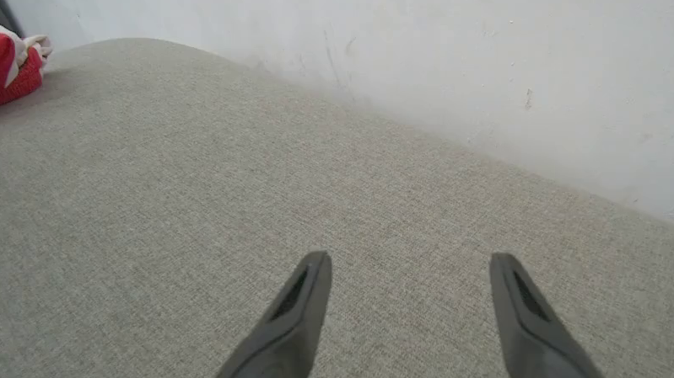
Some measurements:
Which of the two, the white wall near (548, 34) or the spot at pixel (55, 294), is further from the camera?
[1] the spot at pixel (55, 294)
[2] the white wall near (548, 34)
[2]

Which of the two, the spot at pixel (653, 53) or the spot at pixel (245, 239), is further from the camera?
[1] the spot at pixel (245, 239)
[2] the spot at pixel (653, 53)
[2]

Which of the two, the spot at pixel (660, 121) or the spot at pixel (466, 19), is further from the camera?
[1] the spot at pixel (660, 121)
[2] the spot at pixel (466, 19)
[2]

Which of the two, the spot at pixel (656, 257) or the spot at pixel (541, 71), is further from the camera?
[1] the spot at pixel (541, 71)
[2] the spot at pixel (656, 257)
[1]

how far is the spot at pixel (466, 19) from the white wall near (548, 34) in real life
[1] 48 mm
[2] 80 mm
[2]

